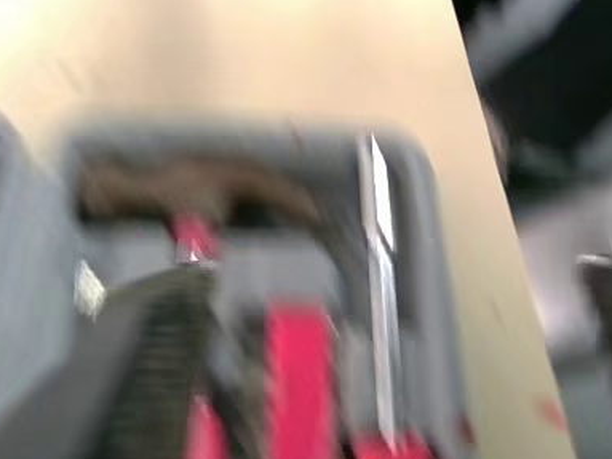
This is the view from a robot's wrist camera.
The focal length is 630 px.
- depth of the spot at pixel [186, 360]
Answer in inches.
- Estimated at 3.6 in.
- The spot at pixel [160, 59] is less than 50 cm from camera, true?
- yes
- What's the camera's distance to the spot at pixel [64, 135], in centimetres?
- 20.0 cm.
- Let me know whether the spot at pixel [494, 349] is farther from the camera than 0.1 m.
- yes
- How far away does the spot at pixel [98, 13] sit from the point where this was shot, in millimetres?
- 258 mm from the camera.
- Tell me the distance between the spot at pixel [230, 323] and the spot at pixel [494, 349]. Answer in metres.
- They're about 0.083 m apart.
